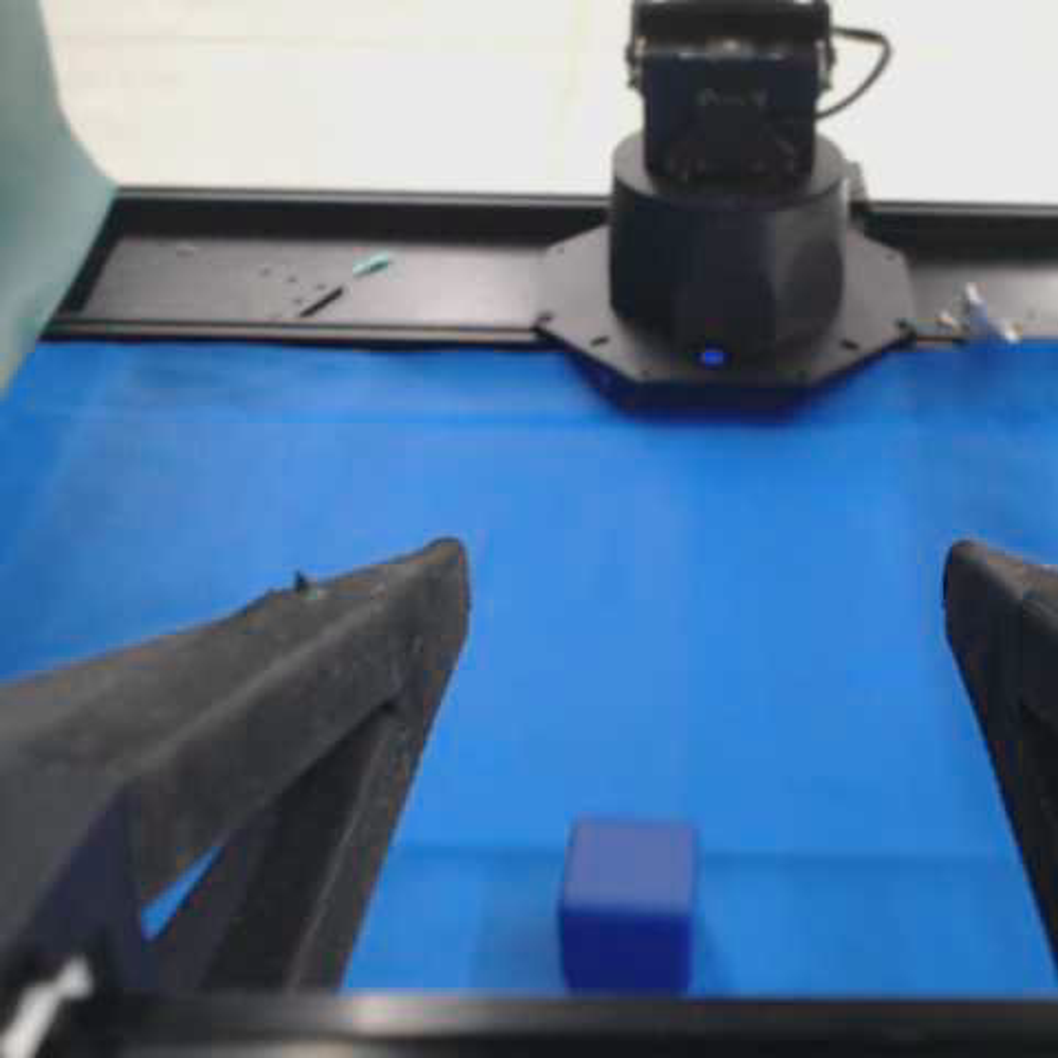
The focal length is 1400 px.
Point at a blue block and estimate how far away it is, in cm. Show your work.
Pixel: (629, 876)
Edges: (560, 904), (692, 910)
Size in pixels = √((692 − 560)² + (910 − 904)²) = 132 px
Physical size ≈ 4.0 cm
Distance = focal length × physical size / size in pixels = 1400 × 4.0 / 132 = 42.4 cm
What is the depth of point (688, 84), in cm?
69.0
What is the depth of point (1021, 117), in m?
2.208
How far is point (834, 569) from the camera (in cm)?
62.2
